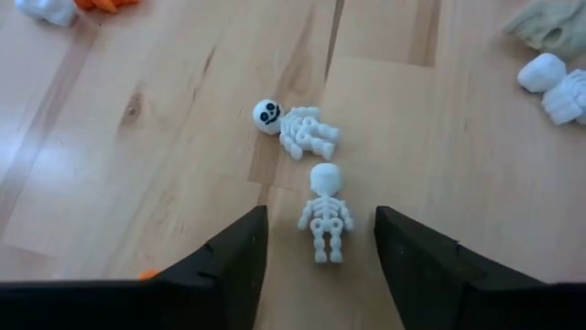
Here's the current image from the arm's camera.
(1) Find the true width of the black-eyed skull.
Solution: 1.0 centimeters
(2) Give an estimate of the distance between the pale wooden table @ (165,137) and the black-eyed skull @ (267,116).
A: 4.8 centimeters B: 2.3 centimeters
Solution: A: 4.8 centimeters
